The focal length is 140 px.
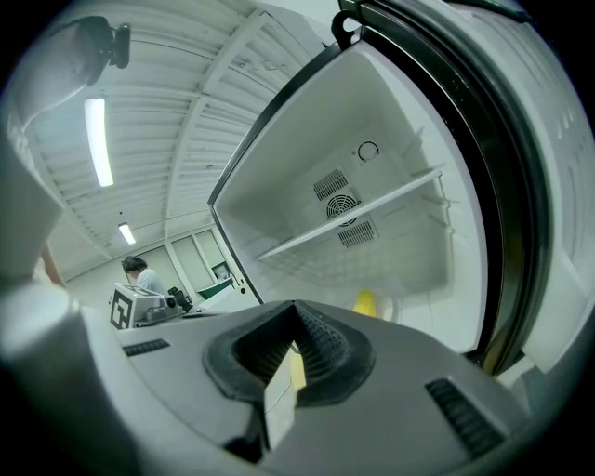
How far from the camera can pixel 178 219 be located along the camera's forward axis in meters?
3.42

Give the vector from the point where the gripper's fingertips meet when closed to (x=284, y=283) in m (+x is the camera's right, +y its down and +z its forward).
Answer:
(-0.026, 0.074, 0.256)

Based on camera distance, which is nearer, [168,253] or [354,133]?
[354,133]

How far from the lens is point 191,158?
1.79 m

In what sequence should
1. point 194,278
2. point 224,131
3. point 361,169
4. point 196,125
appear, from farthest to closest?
point 194,278, point 224,131, point 196,125, point 361,169

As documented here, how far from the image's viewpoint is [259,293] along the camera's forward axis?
1.004 feet

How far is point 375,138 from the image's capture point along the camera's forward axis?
0.25 m

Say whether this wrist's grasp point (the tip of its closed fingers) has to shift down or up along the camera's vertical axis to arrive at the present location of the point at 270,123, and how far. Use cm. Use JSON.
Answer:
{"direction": "up", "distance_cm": 20.2}

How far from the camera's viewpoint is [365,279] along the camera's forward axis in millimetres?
375

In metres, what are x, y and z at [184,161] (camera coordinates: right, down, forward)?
(-1.811, -1.193, 1.738)

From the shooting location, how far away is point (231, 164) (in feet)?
0.71

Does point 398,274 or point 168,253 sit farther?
point 168,253

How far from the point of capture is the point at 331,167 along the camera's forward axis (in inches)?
12.98

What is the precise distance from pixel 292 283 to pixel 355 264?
0.19 metres

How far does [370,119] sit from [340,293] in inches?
18.79

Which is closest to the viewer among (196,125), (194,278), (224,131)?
(196,125)

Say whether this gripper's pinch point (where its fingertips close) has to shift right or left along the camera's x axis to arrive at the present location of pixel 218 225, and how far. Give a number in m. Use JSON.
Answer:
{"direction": "left", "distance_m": 0.182}

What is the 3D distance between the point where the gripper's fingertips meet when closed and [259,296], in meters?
0.23

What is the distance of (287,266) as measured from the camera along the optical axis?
391mm

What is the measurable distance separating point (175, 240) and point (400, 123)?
6.38 meters

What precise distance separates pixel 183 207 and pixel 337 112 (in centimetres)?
415.4

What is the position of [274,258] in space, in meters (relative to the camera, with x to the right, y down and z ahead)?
(-0.061, 0.062, 0.368)

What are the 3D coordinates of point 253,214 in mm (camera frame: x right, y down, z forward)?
(-118, -57, 365)

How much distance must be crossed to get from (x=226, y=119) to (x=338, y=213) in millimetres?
2191

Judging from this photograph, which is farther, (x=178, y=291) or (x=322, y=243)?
(x=178, y=291)

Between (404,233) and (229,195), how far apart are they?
1.337 feet

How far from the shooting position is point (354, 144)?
27.9 cm
